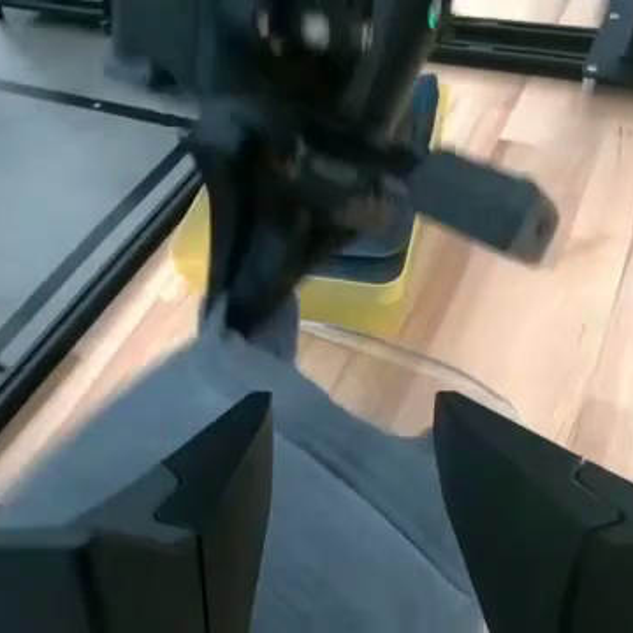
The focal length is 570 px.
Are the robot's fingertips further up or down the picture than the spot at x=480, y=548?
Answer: Up
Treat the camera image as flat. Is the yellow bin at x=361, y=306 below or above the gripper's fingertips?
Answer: Above
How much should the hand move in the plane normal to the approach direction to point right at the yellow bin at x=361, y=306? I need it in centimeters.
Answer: Right by 3.0 cm, then down by 7.8 cm
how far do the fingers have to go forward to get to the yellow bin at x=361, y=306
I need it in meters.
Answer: 0.303 m
